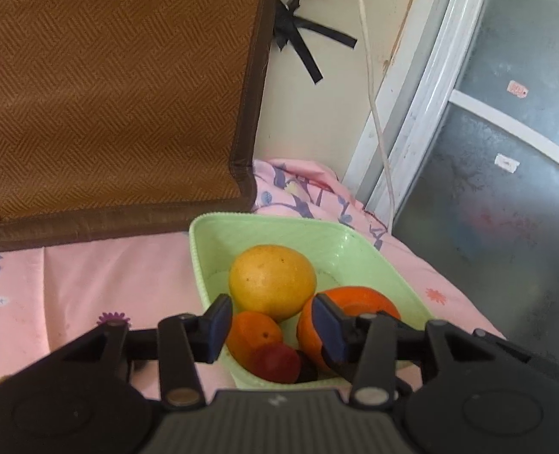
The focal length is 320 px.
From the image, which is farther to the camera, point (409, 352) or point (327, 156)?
point (327, 156)

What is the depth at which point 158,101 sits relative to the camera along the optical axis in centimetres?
31.5

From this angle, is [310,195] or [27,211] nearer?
[27,211]

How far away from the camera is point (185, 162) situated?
1.270 feet

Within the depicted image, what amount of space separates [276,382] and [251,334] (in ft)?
0.119

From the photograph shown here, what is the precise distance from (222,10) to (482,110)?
40.8 centimetres

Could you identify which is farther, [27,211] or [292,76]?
[292,76]

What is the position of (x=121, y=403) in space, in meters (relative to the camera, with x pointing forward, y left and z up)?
(0.052, 0.032, -0.036)

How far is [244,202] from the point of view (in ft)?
1.337

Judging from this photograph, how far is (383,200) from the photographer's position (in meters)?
0.567

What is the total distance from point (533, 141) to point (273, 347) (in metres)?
0.464

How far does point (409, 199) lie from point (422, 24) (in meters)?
0.328

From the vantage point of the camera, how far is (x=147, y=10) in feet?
0.822

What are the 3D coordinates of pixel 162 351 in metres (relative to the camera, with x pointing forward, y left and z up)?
(0.077, 0.032, -0.034)

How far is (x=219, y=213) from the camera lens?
273 mm

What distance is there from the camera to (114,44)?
0.836ft

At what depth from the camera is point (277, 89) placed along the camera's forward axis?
425mm

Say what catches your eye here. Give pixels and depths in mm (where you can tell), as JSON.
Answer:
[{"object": "frosted glass door", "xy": [526, 146]}, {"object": "brown woven cushion", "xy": [106, 90], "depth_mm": 276}, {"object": "green tray", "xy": [359, 252], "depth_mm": 310}, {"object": "red plum", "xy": [276, 363], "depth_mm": 161}, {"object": "yellow fruit", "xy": [272, 280], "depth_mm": 213}]
